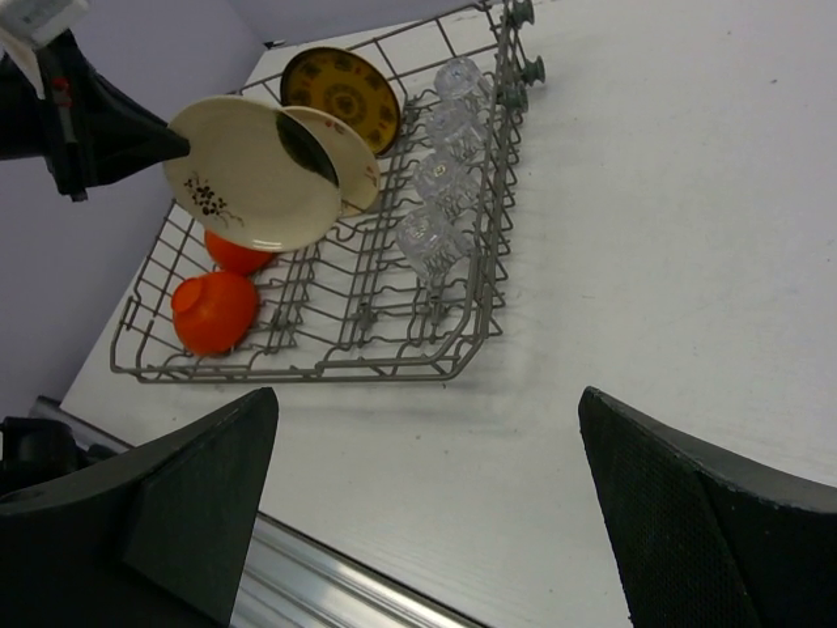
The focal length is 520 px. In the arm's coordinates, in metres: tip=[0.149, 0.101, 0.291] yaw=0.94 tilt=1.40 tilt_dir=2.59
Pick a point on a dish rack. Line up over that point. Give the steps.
Dish rack: at (347, 314)
Where the gripper would land: (597, 513)
Gap right in the picture ≈ -0.230 m
Gap up in the picture ≈ 0.220 m
Picture right, in the arm's axes = (cos(yaw), sin(yaw)) = (cos(0.94), sin(0.94)) = (0.590, 0.808)
Picture up, in the arm's axes = (-sin(yaw), cos(yaw)) = (-0.808, 0.590)
Move = gap right × picture right + gap up × picture up = -0.230 × (0.590, 0.808) + 0.220 × (-0.808, 0.590) = (-0.313, -0.056) m
Target = tip + move = (0.149, 0.101) + (-0.313, -0.056) = (-0.164, 0.045) m
Distance to move = √((-0.313)² + (-0.056)²) = 0.318 m
Already lined up (within 0.02 m)? 0.318 ≥ 0.02, so no
